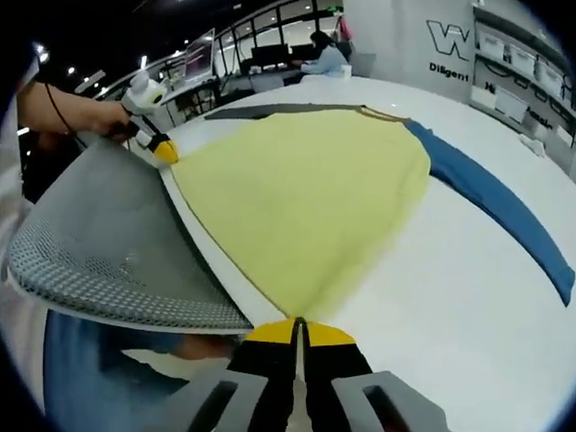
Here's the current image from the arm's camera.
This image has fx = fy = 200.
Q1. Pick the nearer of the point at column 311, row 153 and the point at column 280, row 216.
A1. the point at column 280, row 216

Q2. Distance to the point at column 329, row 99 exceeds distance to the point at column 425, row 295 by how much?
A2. 40.2 cm

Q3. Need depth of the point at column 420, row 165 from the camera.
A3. 21.7 cm

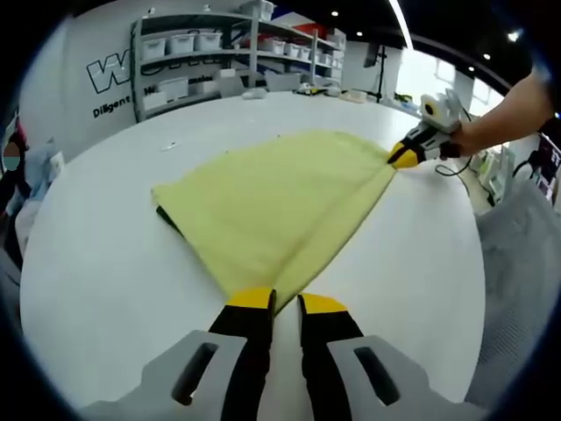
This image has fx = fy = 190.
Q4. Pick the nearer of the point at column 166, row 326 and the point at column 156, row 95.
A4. the point at column 166, row 326

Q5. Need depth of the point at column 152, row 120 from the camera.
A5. 60.7 cm

